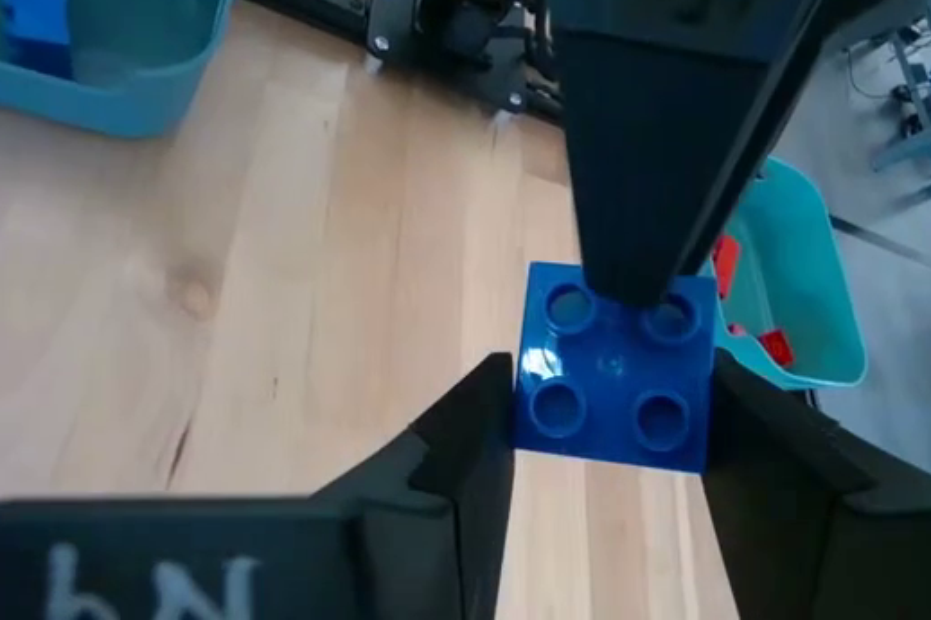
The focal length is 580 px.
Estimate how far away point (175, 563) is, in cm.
3.5
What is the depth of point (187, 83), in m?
0.281
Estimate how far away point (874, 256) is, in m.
2.676
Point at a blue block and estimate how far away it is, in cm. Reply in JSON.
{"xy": [615, 360], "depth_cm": 9.4}
